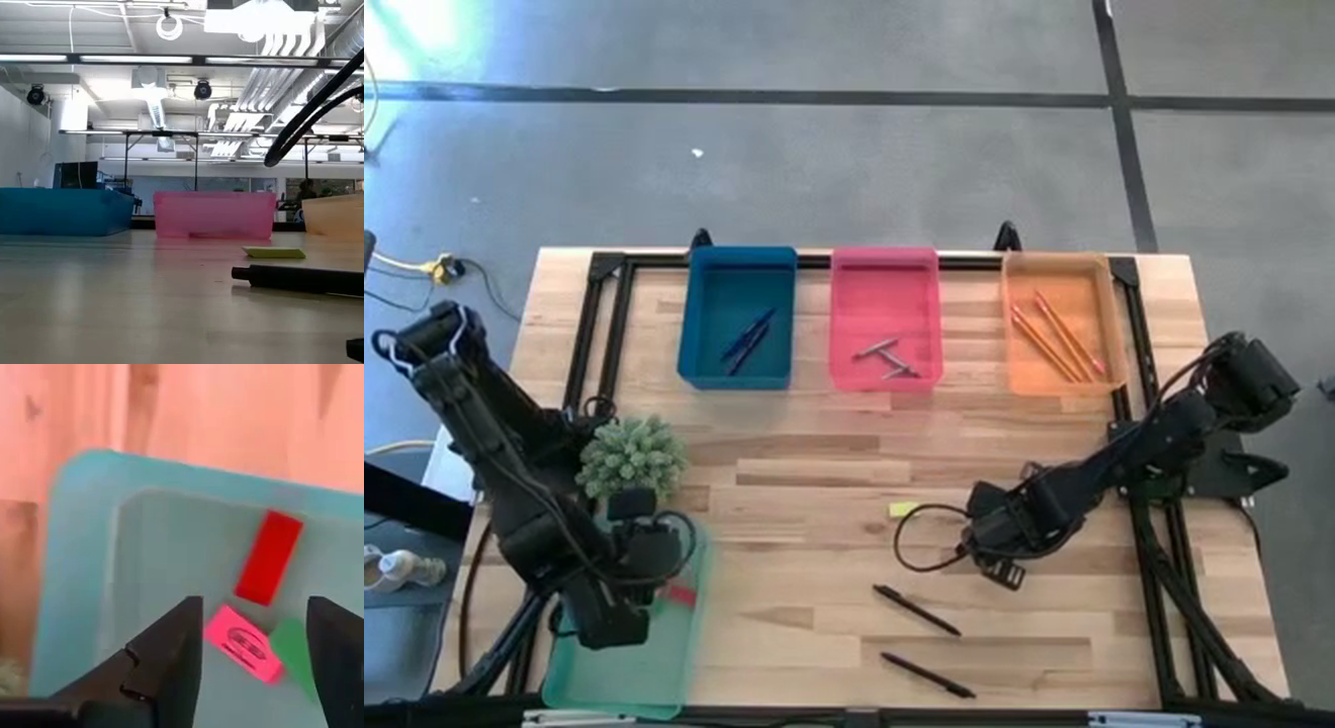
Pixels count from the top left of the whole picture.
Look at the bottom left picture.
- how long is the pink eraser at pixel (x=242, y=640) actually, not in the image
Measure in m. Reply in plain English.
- The actual length of the pink eraser at pixel (x=242, y=640) is close to 0.051 m.
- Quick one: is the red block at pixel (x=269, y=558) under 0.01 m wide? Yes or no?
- no
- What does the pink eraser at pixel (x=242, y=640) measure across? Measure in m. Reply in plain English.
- Edge to edge, the pink eraser at pixel (x=242, y=640) spans 0.023 m.
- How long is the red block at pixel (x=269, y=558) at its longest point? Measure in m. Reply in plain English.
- The longest visible dimension of the red block at pixel (x=269, y=558) is 0.050 m.
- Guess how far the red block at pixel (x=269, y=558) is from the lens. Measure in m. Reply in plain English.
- Looking through the camera, the red block at pixel (x=269, y=558) is about 0.224 m away.
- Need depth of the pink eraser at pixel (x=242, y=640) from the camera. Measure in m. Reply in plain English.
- From the look of it, the pink eraser at pixel (x=242, y=640) is 0.226 m from the camera.
